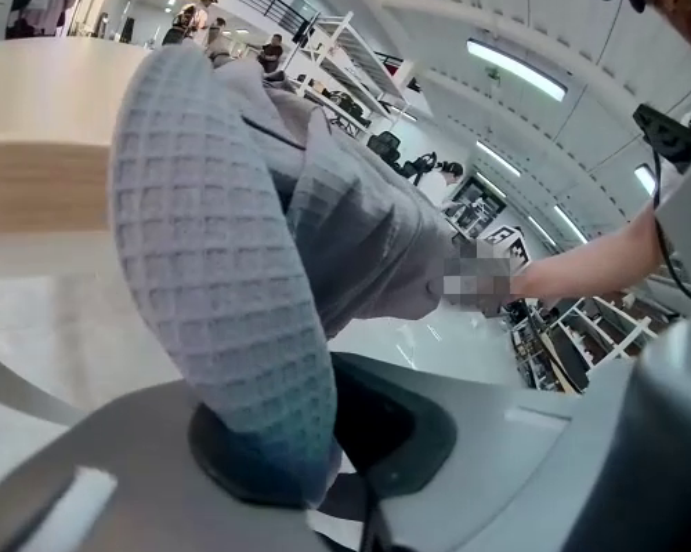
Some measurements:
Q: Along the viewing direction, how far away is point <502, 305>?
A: 0.37 m
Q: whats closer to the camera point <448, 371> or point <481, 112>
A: point <448, 371>
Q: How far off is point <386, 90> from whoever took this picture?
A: 2.76 m
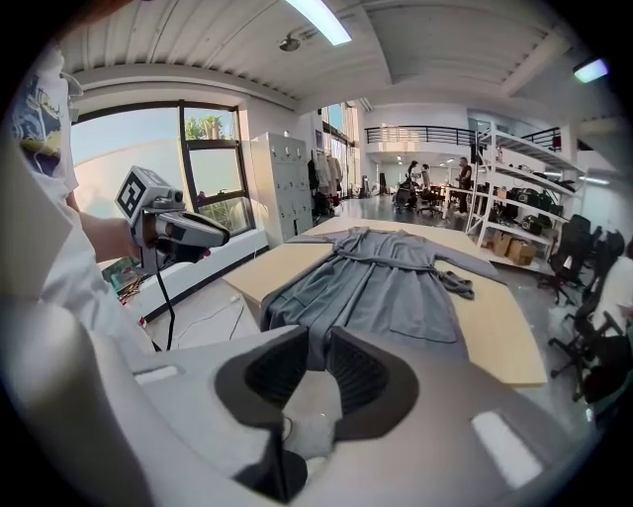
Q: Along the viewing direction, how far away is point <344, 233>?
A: 0.83 m
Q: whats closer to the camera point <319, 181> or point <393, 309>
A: point <393, 309>
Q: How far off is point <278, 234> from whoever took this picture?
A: 2.36 m
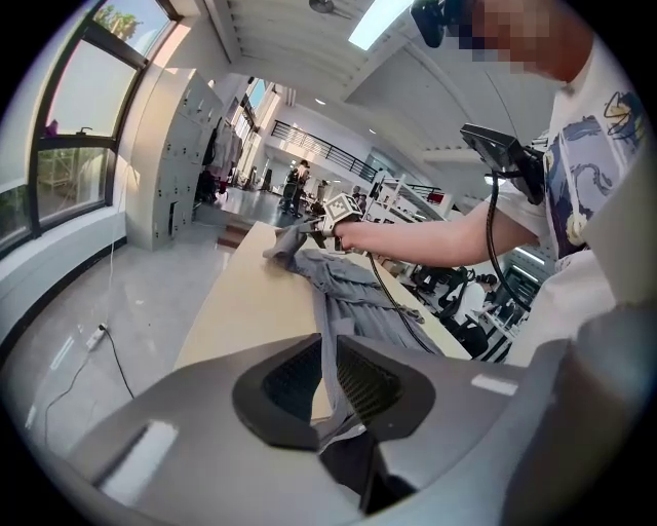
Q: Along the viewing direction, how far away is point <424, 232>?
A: 0.28 m
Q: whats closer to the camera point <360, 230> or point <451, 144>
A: point <360, 230>
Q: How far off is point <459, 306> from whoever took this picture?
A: 1.52 m
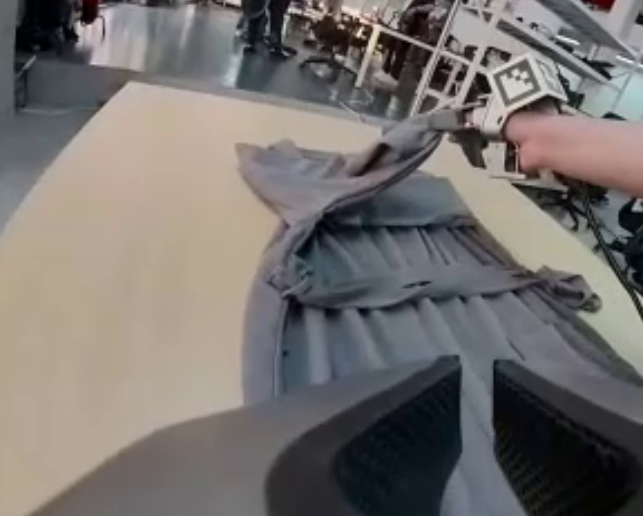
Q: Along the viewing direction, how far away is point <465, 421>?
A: 0.28 m
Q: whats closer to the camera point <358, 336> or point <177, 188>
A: point <358, 336>
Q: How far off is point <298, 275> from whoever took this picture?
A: 0.37 m
